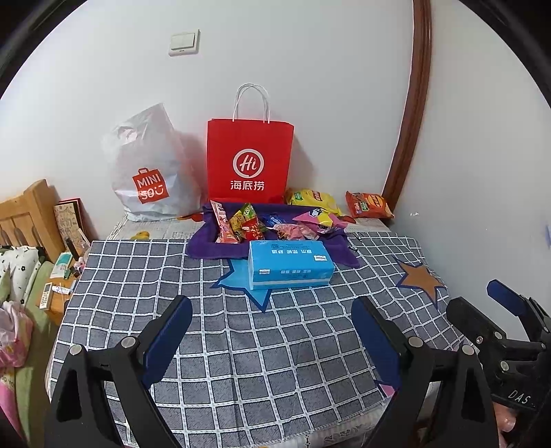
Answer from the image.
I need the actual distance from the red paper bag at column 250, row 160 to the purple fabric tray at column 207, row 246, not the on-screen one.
Around 26.9 cm.
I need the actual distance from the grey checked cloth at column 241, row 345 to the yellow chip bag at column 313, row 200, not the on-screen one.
Around 51.3 cm.
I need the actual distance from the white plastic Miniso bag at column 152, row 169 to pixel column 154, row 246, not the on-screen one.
Around 19.7 cm.
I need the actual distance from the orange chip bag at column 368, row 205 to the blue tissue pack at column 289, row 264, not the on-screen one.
Around 49.9 cm.
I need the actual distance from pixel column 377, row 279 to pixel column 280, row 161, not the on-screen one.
Around 39.5 cm.
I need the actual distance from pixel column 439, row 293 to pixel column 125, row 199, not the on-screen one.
Around 87.9 cm.
